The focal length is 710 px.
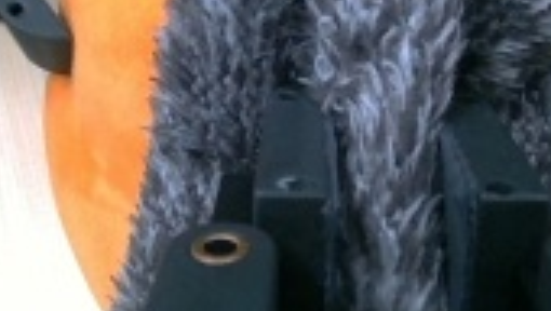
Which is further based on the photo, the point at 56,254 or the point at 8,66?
the point at 8,66

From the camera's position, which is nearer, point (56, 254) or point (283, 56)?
point (283, 56)

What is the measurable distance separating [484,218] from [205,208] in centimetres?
3.8

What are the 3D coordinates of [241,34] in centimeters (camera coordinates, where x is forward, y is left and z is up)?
(8.9, 0.4, 1.5)

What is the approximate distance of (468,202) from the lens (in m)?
0.074

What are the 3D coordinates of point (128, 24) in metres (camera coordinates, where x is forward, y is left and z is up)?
(0.144, 0.030, 0.027)

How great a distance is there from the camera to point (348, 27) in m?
0.084

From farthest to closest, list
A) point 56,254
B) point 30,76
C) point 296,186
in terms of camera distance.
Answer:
point 30,76
point 56,254
point 296,186

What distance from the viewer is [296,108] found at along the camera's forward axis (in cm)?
8.8

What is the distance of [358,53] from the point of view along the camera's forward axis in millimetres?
84

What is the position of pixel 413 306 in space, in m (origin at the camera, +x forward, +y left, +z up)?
(0.078, -0.015, -0.016)

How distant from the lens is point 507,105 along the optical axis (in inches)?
3.68

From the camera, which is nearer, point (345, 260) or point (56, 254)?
point (345, 260)

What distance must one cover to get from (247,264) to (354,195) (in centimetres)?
2.0

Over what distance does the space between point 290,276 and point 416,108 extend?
0.024m

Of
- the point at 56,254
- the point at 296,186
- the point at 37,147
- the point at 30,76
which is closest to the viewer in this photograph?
the point at 296,186

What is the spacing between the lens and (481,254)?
73 mm

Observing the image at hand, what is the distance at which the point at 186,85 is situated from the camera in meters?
0.092

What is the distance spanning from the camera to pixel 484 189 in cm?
7.2

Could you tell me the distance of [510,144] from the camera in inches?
3.14

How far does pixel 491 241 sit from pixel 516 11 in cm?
3.2

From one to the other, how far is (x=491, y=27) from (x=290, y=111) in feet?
0.093
